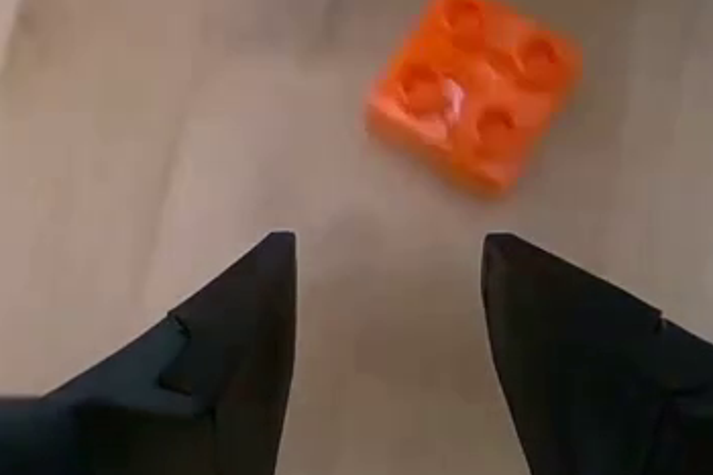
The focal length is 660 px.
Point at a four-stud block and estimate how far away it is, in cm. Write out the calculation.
Position in the image: (473, 86)
Edges: (428, 160), (518, 14)
Span in the image = sqrt((518 - 428)^2 + (160 - 14)^2) = 172 px
Actual span: about 3.5 cm
Depth = focal length * actual span / span in the image = 660 * 3.5 / 172 = 13.4 cm
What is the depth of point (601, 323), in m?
0.073
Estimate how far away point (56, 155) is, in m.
0.147
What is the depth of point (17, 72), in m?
0.152
